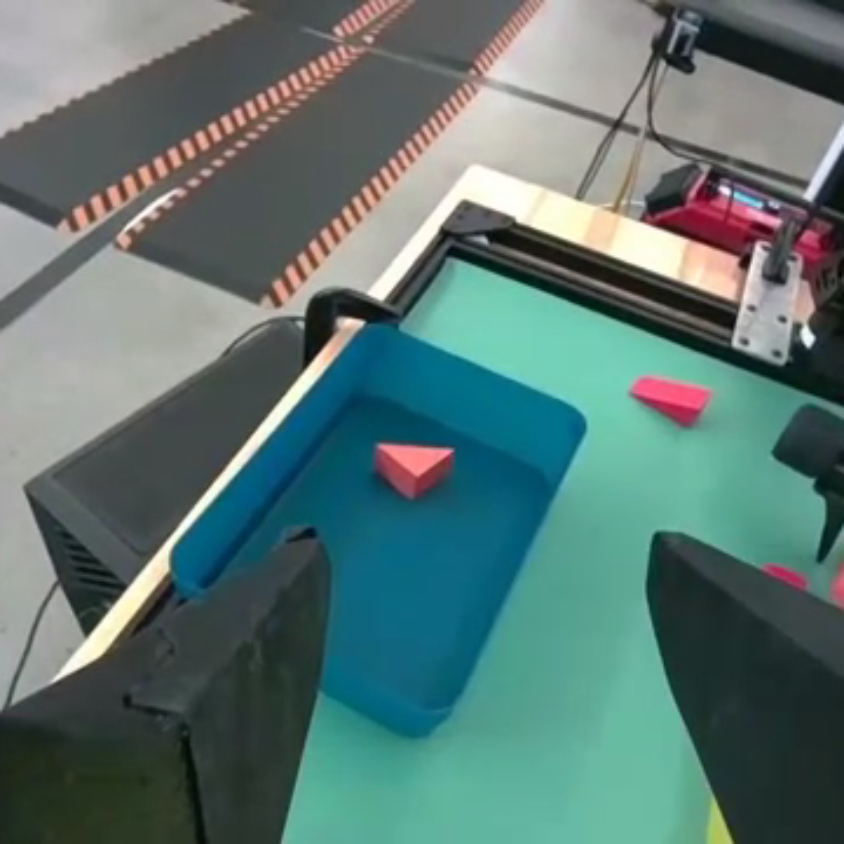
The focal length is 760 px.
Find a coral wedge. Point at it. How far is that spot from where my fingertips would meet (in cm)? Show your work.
Where the fingertips would meet: at (494, 561), depth ≈ 11.0 cm
Coral wedge: at (416, 470), depth ≈ 53.9 cm
Ahead = object depth − fingertip depth = 53.9 − 11.0 = 42.9 cm
Right of the fingertips ≈ -1.6 cm
Down from the fingertips ≈ 1.0 cm
Distance = √(ahead² + right² + down²) = √(42.9² + (-1.6)² + 1.0²) = 42.9 cm
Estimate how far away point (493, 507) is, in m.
0.56
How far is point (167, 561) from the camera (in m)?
0.48
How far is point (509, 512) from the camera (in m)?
0.56
